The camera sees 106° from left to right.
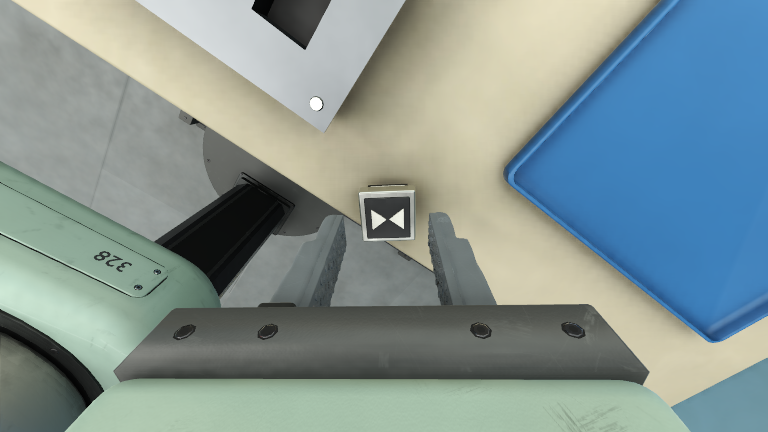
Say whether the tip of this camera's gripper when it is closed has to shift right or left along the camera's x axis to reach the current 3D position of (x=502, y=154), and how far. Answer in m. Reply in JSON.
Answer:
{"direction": "right", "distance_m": 0.073}

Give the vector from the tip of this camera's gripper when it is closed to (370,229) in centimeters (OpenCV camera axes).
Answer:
(-1.0, 0.1, 1.4)

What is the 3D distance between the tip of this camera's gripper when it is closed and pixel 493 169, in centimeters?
8.2

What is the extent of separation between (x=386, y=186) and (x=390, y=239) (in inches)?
1.32

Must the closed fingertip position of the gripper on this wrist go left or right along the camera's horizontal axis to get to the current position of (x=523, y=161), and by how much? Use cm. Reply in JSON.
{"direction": "right", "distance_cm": 8.0}

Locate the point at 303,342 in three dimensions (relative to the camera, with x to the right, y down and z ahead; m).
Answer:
(-0.018, 0.029, 0.066)

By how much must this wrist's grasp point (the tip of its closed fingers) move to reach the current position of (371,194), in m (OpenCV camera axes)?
(-0.009, -0.020, 0.006)

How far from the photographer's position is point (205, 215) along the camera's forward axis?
0.60 metres

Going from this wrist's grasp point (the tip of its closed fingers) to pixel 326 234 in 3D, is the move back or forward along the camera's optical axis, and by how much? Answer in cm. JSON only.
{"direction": "back", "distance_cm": 2.4}

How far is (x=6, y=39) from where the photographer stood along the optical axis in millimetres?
878

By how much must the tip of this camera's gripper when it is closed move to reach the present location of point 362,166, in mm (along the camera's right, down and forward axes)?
(-15, -40, 25)

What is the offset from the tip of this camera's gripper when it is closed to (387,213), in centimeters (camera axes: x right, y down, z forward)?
(0.1, -0.9, 0.9)

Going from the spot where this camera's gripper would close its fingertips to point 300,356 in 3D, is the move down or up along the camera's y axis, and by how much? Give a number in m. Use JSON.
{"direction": "down", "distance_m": 0.023}

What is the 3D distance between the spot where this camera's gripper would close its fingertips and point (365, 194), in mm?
24

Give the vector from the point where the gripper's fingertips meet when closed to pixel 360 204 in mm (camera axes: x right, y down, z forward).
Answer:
(-16, -14, 10)

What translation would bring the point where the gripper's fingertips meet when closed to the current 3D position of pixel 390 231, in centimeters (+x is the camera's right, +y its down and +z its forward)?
(0.2, 0.2, 1.4)

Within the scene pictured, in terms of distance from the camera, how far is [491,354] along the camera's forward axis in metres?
0.06

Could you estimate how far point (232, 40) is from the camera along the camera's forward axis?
0.13 m

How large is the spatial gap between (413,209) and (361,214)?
0.03 meters

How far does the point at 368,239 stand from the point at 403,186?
0.04m
